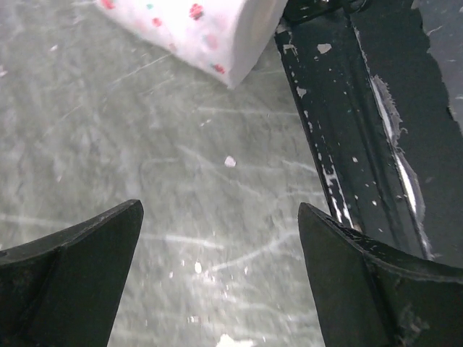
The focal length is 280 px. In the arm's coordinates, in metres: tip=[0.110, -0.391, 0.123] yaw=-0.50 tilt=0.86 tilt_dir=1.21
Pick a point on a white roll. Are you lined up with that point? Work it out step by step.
White roll: pixel (221, 36)
Going straight down, the gripper lands at: (254, 193)
Error right in the picture ≈ -0.011 m
Error up in the picture ≈ 0.104 m
Picture right, in the arm's axes = (cos(yaw), sin(yaw)) = (cos(-0.50), sin(-0.50)) = (0.878, -0.479)
Picture up, in the arm's axes = (-sin(yaw), cos(yaw)) = (0.479, 0.878)
Move = error right × picture right + error up × picture up = -0.011 × (0.878, -0.479) + 0.104 × (0.479, 0.878) = (0.040, 0.097) m
Target = tip + move = (0.110, -0.391) + (0.040, 0.097) = (0.150, -0.294) m
Distance to move = √(0.040² + 0.097²) = 0.105 m
Lined up (within 0.02 m)? 0.105 ≥ 0.02, so no
